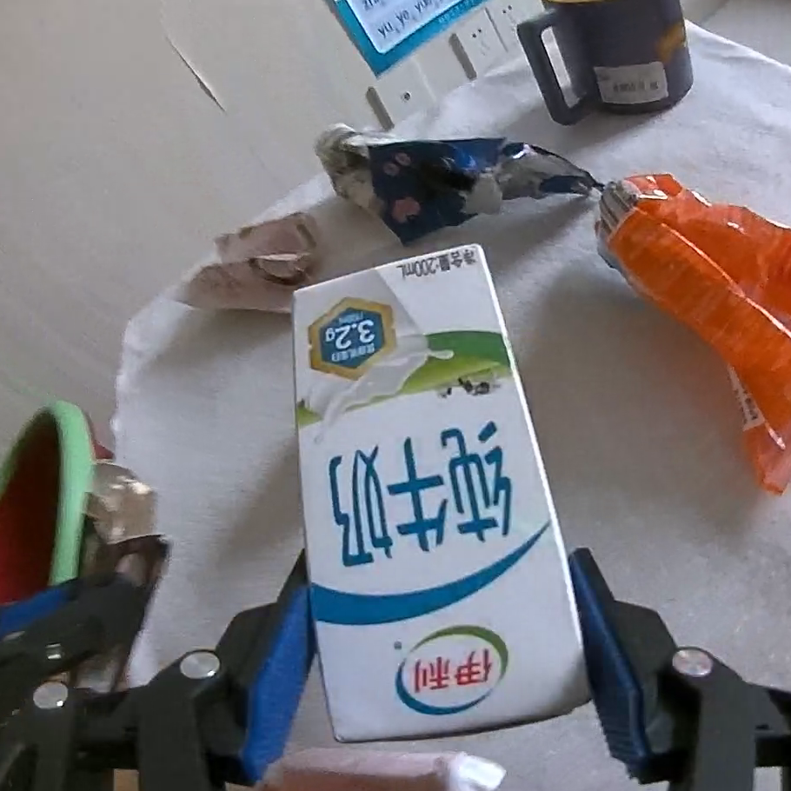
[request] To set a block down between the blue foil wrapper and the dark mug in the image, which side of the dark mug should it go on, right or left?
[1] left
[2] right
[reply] 1
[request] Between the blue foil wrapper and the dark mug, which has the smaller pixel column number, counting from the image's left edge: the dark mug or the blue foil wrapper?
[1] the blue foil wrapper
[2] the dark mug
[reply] 1
